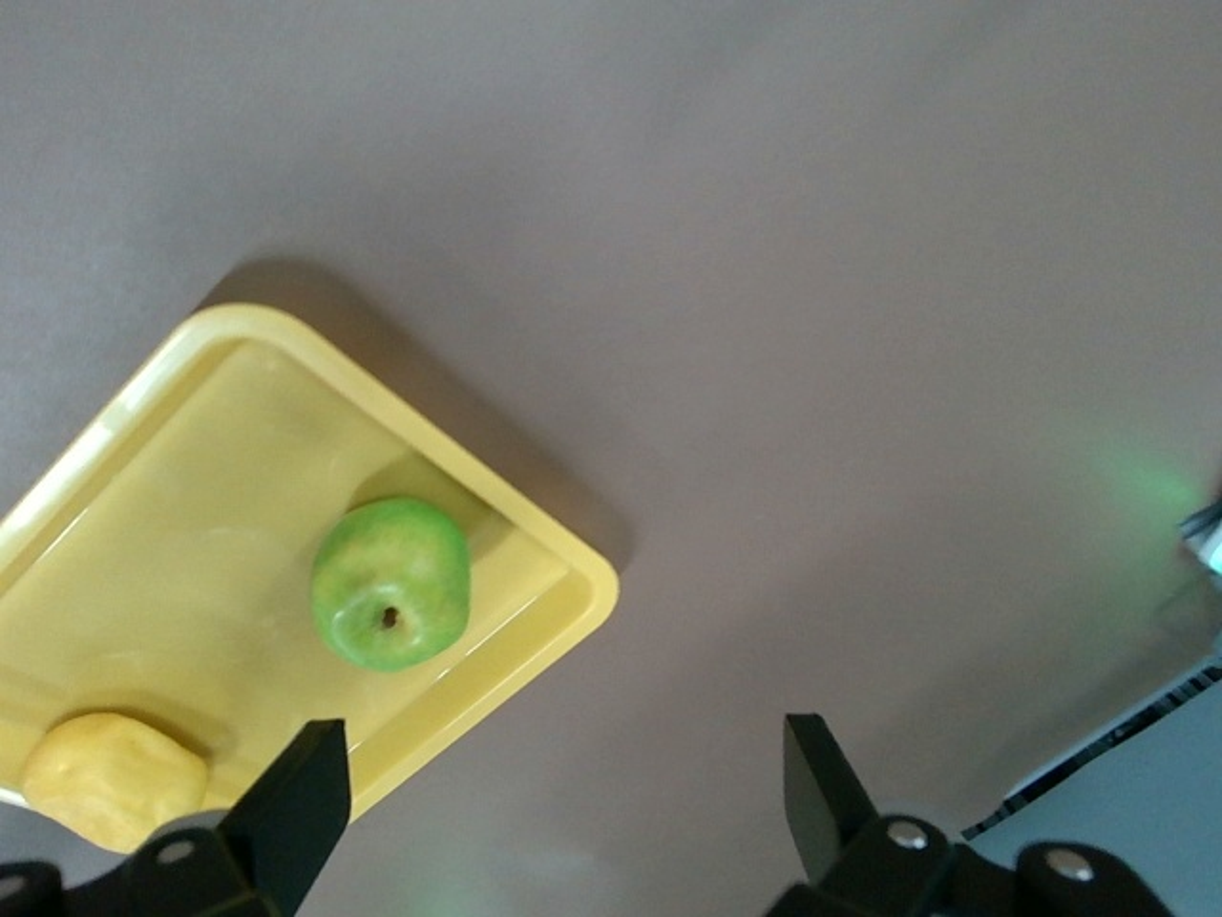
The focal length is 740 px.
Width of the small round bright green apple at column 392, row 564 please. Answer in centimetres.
Close to 7.1 centimetres.
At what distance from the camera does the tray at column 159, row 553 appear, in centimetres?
It's roughly 37.3 centimetres from the lens.
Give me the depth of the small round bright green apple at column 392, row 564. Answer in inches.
13.2 inches, roughly.
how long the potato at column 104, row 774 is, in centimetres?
8.2 centimetres, roughly.
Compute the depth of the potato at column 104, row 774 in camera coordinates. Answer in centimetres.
That's 38.9 centimetres.
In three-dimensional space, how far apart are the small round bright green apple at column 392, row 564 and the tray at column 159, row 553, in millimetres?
I'd say 136 millimetres.
